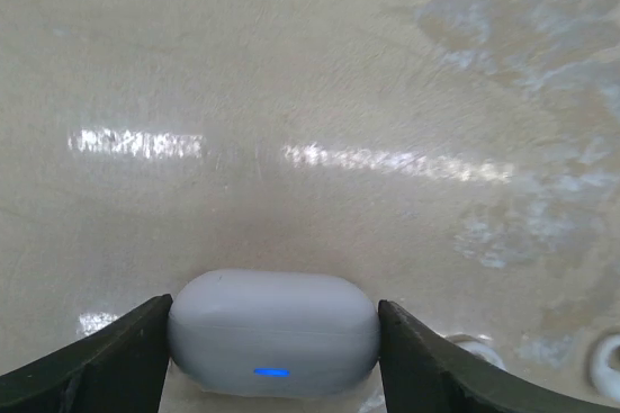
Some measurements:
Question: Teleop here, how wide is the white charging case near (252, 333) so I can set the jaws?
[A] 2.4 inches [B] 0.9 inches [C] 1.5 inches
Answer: [C] 1.5 inches

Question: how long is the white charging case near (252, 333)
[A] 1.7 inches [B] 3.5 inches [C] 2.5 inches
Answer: [C] 2.5 inches

